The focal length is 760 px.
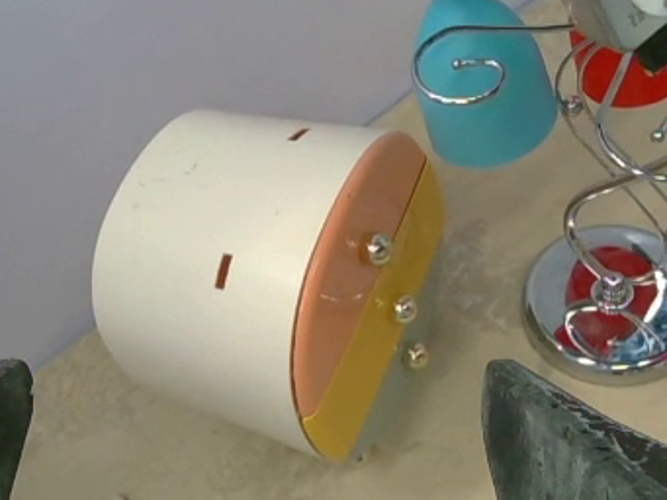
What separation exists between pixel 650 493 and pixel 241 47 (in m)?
0.673

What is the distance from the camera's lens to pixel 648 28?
10.26 inches

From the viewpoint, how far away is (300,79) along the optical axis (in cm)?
77.7

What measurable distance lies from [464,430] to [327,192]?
0.878 ft

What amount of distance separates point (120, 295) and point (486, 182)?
400 millimetres

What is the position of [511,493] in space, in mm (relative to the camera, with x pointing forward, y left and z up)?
(132, -30, -42)

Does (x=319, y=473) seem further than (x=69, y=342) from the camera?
No

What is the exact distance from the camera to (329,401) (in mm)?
492

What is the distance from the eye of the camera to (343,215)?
1.527 ft

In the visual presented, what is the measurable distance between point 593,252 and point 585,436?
1.968 ft

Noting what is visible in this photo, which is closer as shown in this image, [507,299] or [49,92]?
[49,92]

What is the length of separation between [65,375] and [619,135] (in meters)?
0.602

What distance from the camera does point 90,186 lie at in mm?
696

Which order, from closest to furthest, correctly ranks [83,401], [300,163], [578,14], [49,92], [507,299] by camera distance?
1. [578,14]
2. [300,163]
3. [49,92]
4. [507,299]
5. [83,401]

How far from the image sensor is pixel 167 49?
665 mm

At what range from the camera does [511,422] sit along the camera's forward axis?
13.2cm

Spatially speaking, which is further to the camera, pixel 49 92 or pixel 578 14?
pixel 49 92

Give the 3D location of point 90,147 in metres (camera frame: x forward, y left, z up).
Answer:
(0.671, 0.217, 0.092)

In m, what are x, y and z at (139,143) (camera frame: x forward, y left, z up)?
(0.703, 0.181, 0.099)

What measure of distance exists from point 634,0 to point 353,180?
244 mm

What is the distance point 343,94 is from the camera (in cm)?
82.4

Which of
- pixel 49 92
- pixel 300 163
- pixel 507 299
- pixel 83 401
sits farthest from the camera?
pixel 83 401

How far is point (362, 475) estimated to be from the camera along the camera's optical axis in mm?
629
